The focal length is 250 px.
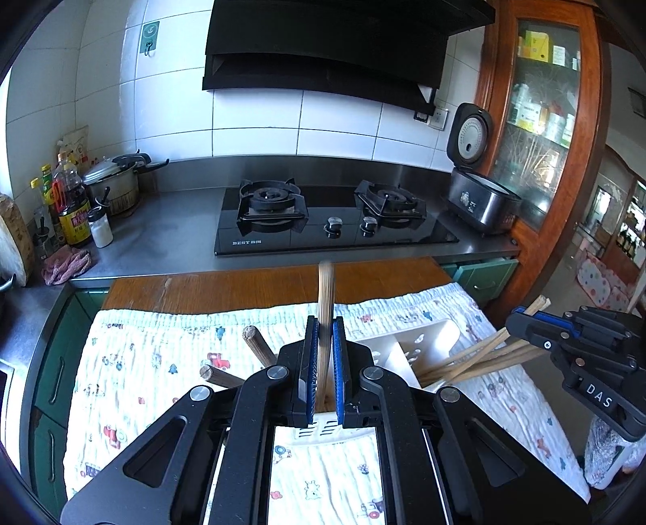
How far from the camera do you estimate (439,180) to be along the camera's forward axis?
3.625 feet

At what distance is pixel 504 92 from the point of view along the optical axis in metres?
0.728

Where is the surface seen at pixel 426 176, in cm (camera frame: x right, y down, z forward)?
(47.8, -40.4, 107.4)

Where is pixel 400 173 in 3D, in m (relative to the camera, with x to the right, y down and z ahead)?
(0.334, -0.390, 1.035)

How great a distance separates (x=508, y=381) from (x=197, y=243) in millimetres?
735

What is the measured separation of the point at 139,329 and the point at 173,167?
68.4cm

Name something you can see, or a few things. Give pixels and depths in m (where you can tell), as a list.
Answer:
- black gas hob (335, 218)
- wooden table (242, 283): 0.458 m
- cartoon-print cloth (141, 364): 0.275 m
- open rice cooker (481, 198): 0.775 m
- wooden stick (539, 303)
- pot (113, 182)

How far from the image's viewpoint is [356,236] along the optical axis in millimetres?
681

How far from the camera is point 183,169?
0.774 m

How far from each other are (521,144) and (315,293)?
112.0 centimetres

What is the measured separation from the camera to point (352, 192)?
0.951 meters

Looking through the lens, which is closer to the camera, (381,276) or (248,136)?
(381,276)

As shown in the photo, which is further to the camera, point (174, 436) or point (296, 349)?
point (296, 349)

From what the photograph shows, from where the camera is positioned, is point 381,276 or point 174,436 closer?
point 174,436

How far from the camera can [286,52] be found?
575 millimetres

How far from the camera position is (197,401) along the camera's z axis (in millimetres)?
61

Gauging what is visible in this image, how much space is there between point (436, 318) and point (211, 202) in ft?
2.401

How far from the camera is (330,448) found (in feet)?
0.772
